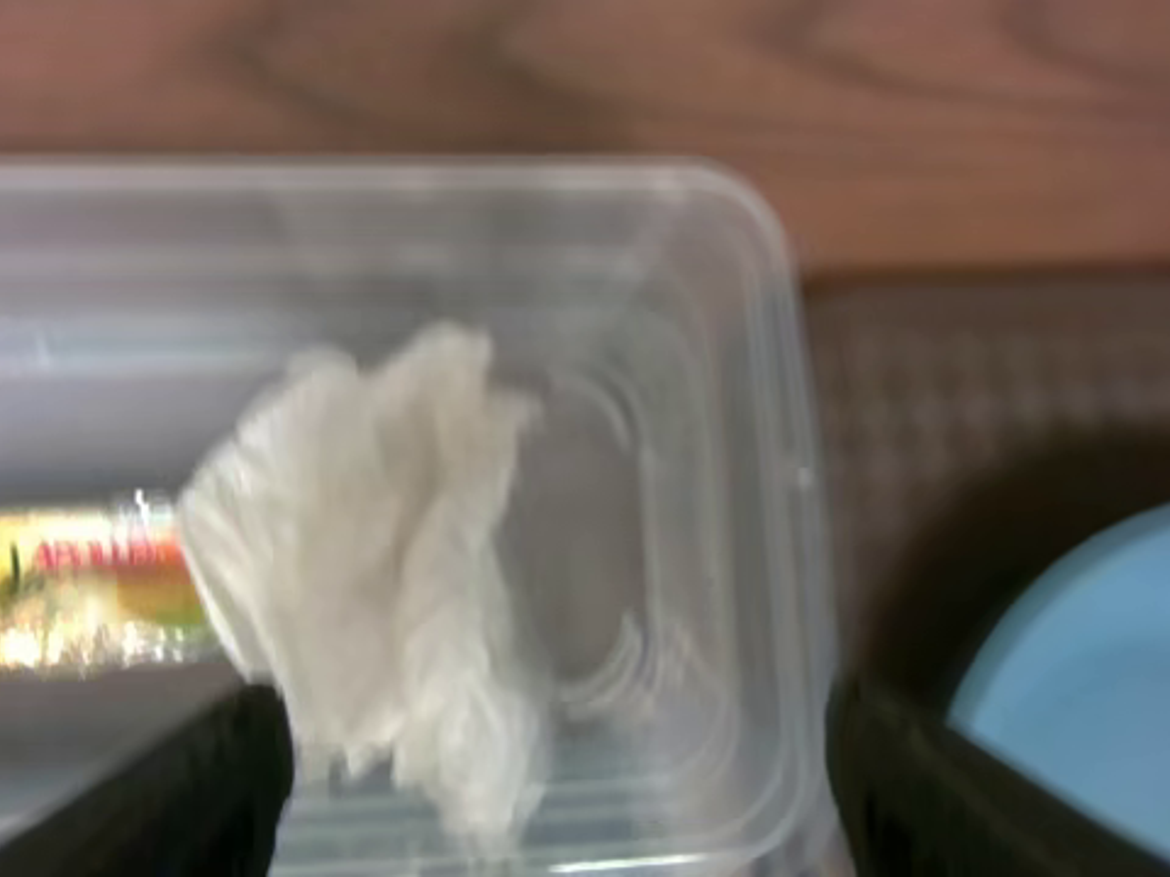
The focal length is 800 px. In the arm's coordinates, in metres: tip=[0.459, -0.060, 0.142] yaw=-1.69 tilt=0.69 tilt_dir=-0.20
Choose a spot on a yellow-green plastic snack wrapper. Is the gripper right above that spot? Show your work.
Yellow-green plastic snack wrapper: at (45, 593)
Going straight down, the gripper lands at: (514, 665)
Error right in the image ≈ -0.127 m
Error up in the image ≈ 0.018 m
Image right, in the arm's axes = (cos(yaw), sin(yaw)) = (cos(-1.69), sin(-1.69)) = (-0.119, -0.993)
Image up, in the arm's axes = (-sin(yaw), cos(yaw)) = (0.993, -0.119)
Move = error right × image right + error up × image up = -0.127 × (-0.119, -0.993) + 0.018 × (0.993, -0.119) = (0.033, 0.124) m
New position = tip + move = (0.459, -0.060) + (0.033, 0.124) = (0.492, 0.064) m
Length of the move = √(0.033² + 0.124²) = 0.128 m
Lined up (within 0.02 m)? 0.128 ≥ 0.02, so no
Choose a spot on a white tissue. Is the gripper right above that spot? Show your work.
White tissue: at (342, 503)
Going straight down, the gripper lands at: (514, 665)
Error right in the image ≈ -0.046 m
Error up in the image ≈ 0.042 m
Image right, in the arm's axes = (cos(yaw), sin(yaw)) = (cos(-1.69), sin(-1.69)) = (-0.119, -0.993)
Image up, in the arm's axes = (-sin(yaw), cos(yaw)) = (0.993, -0.119)
Move = error right × image right + error up × image up = -0.046 × (-0.119, -0.993) + 0.042 × (0.993, -0.119) = (0.047, 0.041) m
New position = tip + move = (0.459, -0.060) + (0.047, 0.041) = (0.506, -0.019) m
Length of the move = √(0.047² + 0.041²) = 0.062 m
Lined up (within 0.02 m)? 0.062 ≥ 0.02, so no
